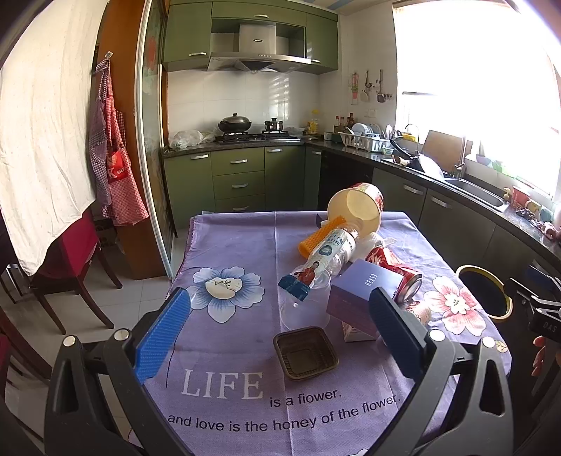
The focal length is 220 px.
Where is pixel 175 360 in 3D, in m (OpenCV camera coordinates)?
(-0.146, 0.183, 0.238)

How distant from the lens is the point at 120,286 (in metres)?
1.263

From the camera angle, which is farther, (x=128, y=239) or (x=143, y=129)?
(x=128, y=239)

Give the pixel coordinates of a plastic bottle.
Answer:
(328, 257)

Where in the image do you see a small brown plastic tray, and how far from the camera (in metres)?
[304,353], 0.262 metres

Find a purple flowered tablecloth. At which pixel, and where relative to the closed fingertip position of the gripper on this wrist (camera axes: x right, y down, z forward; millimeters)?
(231, 259), offset (-102, 29, 323)

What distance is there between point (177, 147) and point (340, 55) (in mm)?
1995

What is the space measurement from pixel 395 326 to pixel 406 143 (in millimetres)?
1839

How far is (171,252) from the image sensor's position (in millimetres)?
1603

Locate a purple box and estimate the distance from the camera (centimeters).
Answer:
[363,298], 22.8 centimeters

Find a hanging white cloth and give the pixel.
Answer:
[42, 116]

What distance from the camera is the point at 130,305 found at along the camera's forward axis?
44.87 inches

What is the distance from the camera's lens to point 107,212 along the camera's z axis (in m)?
1.017

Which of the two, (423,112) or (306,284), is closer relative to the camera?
(306,284)

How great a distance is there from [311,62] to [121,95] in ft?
5.885

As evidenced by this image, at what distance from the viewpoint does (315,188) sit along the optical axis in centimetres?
192.4

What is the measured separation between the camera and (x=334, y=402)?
0.637ft

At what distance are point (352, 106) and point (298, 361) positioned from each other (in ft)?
7.694

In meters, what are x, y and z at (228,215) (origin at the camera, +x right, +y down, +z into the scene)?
(-0.139, -0.039, 0.588)

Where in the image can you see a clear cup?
(304, 307)

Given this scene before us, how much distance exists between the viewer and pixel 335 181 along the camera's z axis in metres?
1.631

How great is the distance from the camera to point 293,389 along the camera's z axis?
0.705 ft

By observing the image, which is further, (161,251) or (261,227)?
(161,251)
